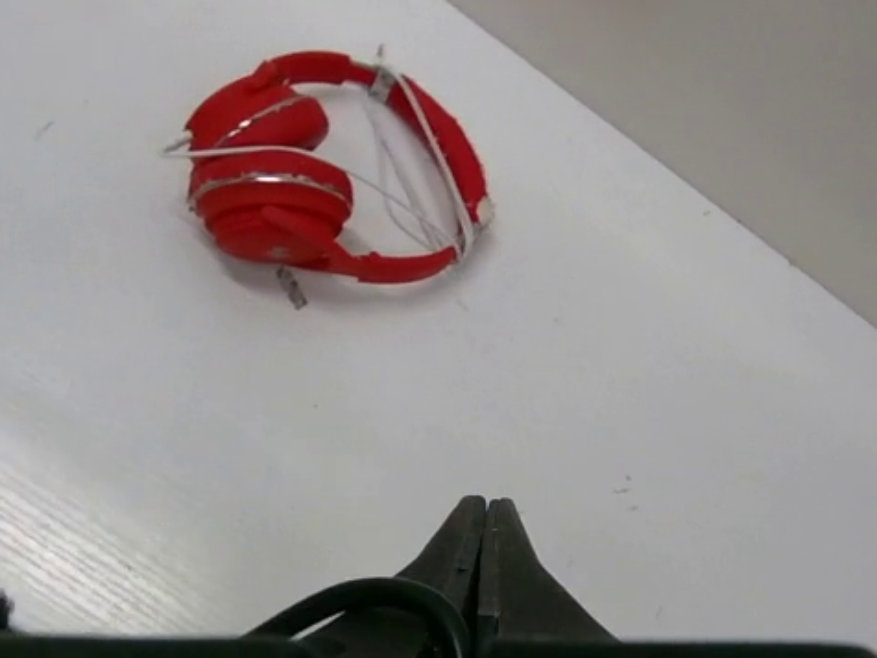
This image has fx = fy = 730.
To grasp the earcup at column 237, row 189, the gripper must open about 2.5 inches.
The earcup at column 237, row 189 appears at a camera distance of 15.7 inches.
The longest visible dimension of the earcup at column 237, row 189 is 3.5 inches.
